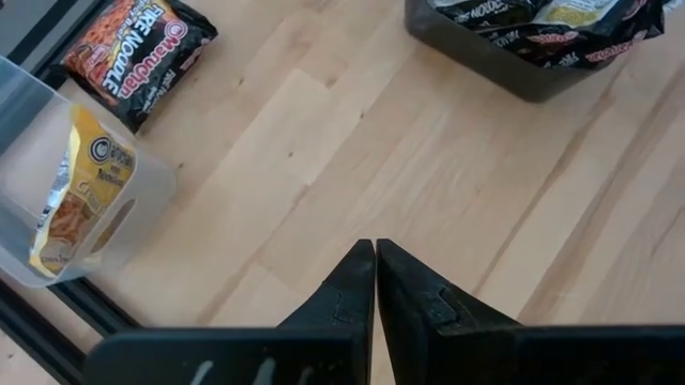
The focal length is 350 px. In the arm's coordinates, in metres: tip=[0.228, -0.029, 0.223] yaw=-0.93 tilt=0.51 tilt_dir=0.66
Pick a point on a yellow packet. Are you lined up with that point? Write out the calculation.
Yellow packet: pixel (75, 193)
Going straight down, the gripper lands at: (360, 254)
Error right in the image ≈ -0.210 m
Error up in the image ≈ 0.045 m
Image right, in the arm's axes = (cos(yaw), sin(yaw)) = (cos(-0.93), sin(-0.93)) = (0.598, -0.802)
Image up, in the arm's axes = (-sin(yaw), cos(yaw)) = (0.802, 0.598)
Move = error right × image right + error up × image up = -0.210 × (0.598, -0.802) + 0.045 × (0.802, 0.598) = (-0.089, 0.195) m
Goal = tip + move = (0.228, -0.029) + (-0.089, 0.195) = (0.139, 0.166) m
Length of the move = √((-0.089)² + 0.195²) = 0.214 m
Lined up (within 0.02 m)? 0.214 ≥ 0.02, so no
